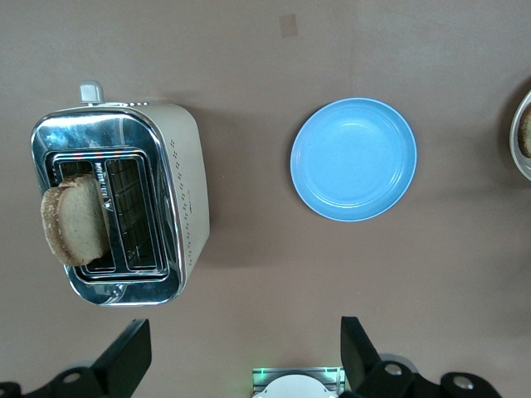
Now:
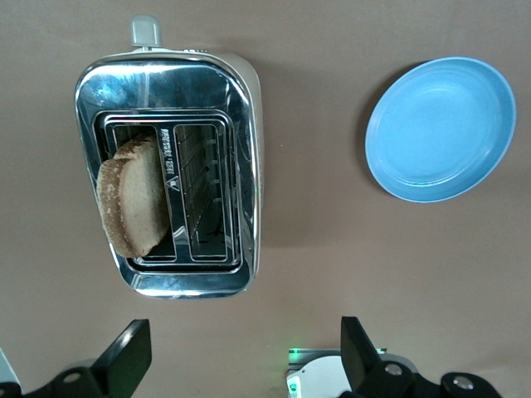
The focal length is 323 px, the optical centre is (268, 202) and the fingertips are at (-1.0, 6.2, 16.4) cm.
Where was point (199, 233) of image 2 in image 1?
[141, 249]
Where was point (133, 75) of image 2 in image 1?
[71, 124]
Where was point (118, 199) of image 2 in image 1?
[56, 216]
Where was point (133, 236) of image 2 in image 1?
[72, 247]
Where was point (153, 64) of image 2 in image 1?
[86, 116]
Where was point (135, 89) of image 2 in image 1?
[73, 134]
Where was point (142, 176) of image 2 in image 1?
[82, 200]
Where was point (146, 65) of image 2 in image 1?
[81, 117]
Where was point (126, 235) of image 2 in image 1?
[64, 246]
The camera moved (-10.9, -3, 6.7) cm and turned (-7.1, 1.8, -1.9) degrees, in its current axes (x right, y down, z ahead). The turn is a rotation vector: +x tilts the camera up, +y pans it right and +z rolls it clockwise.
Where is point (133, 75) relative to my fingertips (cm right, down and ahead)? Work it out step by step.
Same point in image 1: (71, 124)
Lens distortion: small
With the camera's turn undone = (71, 124) rotated by (7.1, -1.8, 1.9) degrees = (52, 71)
Parallax in x = 52 - 133 = -81 px
Pixels from centre = 52 - 268 = -216 px
Depth = (focal length · move right - pixels from centre · move ahead) / parallax = (323 · (-10.9) - (-216) · 6.7) / (-81) = (-3520.7 - (-1447.2)) / (-81) = -2073.5 / (-81) = 25.6 cm
Right of the camera ≈ -10.8 cm
Down from the camera ≈ -10.2 cm
Offset = (right, down, depth) - fingertips = (-10.8, -10.2, 25.6) - (-1.0, 6.2, 16.4) = (-9.8, -16.4, 9.2) cm
Between the fingers? no
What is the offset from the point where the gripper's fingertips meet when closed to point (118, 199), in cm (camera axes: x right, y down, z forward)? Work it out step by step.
Same point in image 1: (56, 216)
Lens distortion: small
With the camera's turn undone = (56, 216) rotated by (7.1, -1.8, 1.9) degrees = (41, 168)
Parallax in x = 41 - 118 = -77 px
Pixels from centre = 41 - 268 = -227 px
Depth = (focal length · move right - pixels from centre · move ahead) / parallax = (323 · (-10.9) - (-227) · 6.7) / (-77) = (-3520.7 - (-1520.9)) / (-77) = -1999.8 / (-77) = 26.0 cm
Right of the camera = (x - centre x) · depth / focal length = (118 - 268) · 26.0 / 323 = -12.1 cm
Down from the camera = (y - centre y) · depth / focal length = (199 - 202) · 26.0 / 323 = -0.2 cm
Offset = (right, down, depth) - fingertips = (-12.1, -0.2, 26.0) - (-1.0, 6.2, 16.4) = (-11.1, -6.4, 9.6) cm
Between the fingers? no
